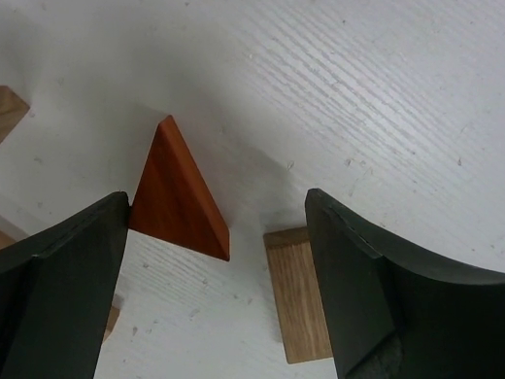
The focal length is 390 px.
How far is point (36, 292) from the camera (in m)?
0.078
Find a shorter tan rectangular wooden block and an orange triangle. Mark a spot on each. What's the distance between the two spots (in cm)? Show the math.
Shorter tan rectangular wooden block: at (289, 255), depth ≈ 16.1 cm
Orange triangle: at (175, 211), depth ≈ 15.1 cm
Offset across the image ≈ 5.1 cm
Depth offset = 16.1 - 15.1 = 1.0 cm
Total distance = √(offset across the image² + depth offset²) = √(5.1² + 1.0²) = 5.2 cm
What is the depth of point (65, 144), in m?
0.165
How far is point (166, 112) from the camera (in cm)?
16.2
